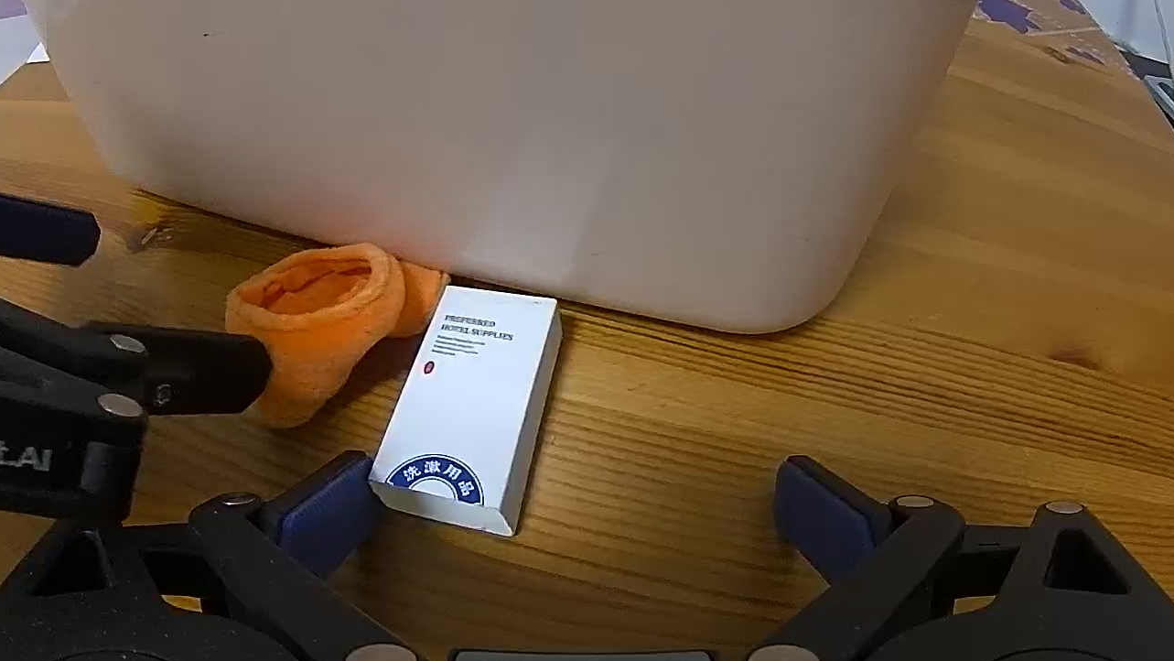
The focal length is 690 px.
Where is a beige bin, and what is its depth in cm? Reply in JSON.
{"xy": [500, 75], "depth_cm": 12.6}
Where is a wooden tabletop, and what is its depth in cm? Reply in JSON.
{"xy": [1003, 359], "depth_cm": 18.4}
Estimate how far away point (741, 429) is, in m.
0.168
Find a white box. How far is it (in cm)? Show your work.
Pixel: (472, 409)
Endpoints: (403, 389), (541, 421)
Span in the image = √((541 − 403)² + (421 − 389)²) = 142 px
Physical span ≈ 3.3 cm
Depth = focal length × physical span / span in the image = 690 × 3.3 / 142 = 16.0 cm
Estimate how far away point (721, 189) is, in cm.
13.7
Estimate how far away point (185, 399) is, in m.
0.122
